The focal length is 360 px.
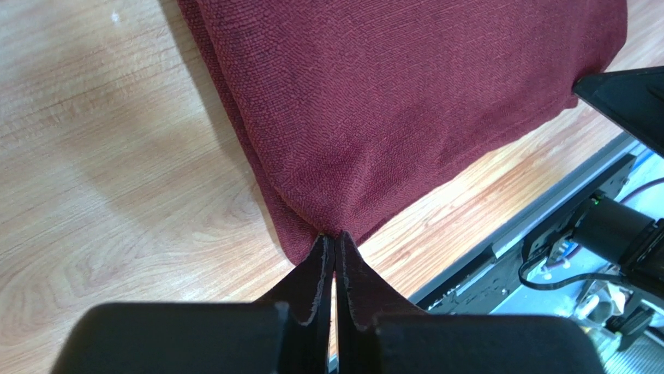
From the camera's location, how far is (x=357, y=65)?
5.48 inches

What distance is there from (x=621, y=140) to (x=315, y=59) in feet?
1.402

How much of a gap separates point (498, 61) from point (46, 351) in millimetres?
241

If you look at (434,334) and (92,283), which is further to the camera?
(92,283)

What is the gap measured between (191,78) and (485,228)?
270 mm

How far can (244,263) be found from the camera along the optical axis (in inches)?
6.60

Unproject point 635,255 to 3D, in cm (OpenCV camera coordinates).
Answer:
(30.8, 6.9, 35.0)

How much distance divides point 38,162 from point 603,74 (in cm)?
28.6

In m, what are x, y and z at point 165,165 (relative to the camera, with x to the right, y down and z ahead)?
(-0.058, -0.007, 0.124)

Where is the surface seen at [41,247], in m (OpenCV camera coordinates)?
(-0.094, 0.020, 0.115)

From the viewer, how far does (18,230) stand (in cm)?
10.9

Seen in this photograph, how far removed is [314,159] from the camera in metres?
0.146

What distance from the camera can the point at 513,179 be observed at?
28.6 centimetres

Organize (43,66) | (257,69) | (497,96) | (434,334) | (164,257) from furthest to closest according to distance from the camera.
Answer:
1. (497,96)
2. (164,257)
3. (257,69)
4. (43,66)
5. (434,334)

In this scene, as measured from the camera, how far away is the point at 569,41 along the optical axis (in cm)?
21.0

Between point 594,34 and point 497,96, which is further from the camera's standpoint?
point 594,34

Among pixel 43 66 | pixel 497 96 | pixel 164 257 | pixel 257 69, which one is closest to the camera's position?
pixel 43 66

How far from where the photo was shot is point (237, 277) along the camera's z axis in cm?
17.0

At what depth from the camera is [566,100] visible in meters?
0.242

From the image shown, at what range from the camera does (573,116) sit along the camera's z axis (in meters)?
0.290

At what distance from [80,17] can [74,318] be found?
0.352 feet

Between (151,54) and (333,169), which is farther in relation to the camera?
(333,169)

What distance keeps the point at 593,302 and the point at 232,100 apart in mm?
947
